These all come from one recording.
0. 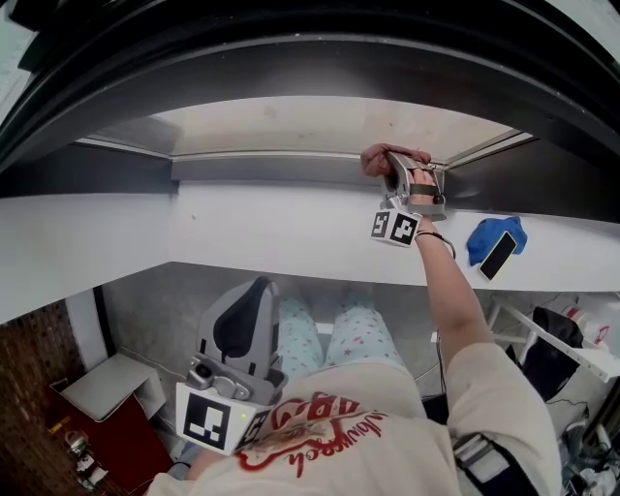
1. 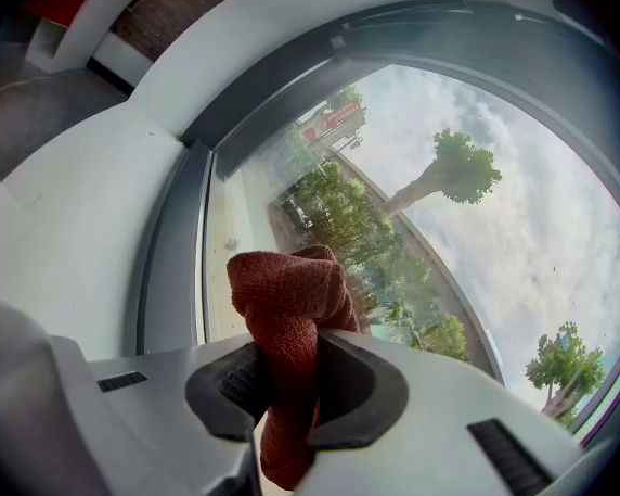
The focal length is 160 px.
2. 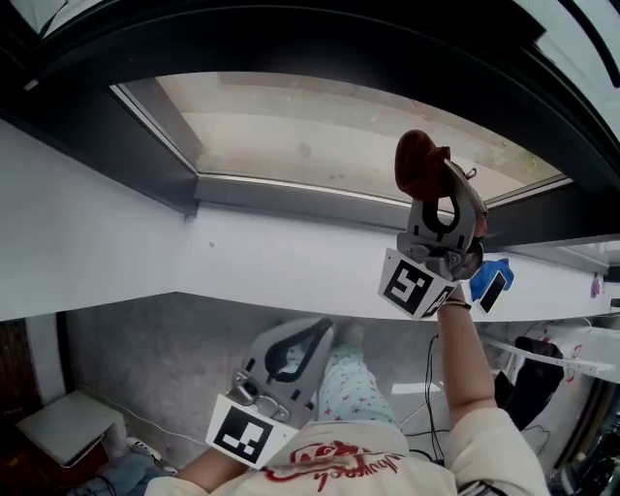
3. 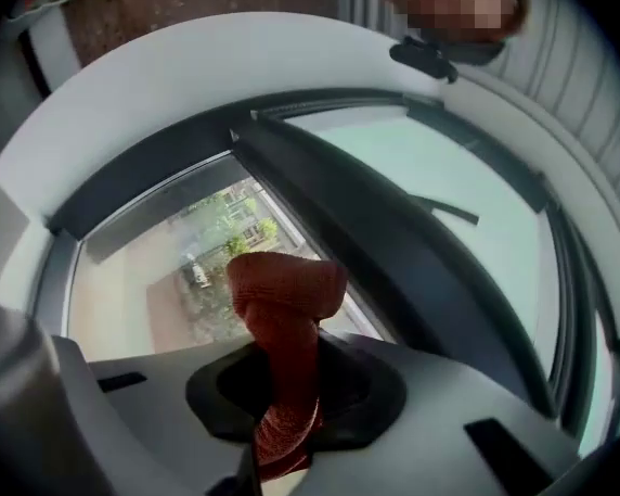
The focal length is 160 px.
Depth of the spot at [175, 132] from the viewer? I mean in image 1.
41.1 cm from the camera.
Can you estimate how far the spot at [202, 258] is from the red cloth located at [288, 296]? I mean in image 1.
approx 25.1 cm
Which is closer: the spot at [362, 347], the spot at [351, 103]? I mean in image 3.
The spot at [362, 347] is closer to the camera.
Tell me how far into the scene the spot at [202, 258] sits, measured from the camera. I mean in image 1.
Roughly 25.8 cm.
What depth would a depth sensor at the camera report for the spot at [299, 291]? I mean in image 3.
8.3 cm.
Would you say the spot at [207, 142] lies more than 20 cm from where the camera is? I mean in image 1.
Yes
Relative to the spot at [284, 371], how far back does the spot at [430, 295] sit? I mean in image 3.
Just about 5.8 cm.
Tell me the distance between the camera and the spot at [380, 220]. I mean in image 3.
17.5 cm.
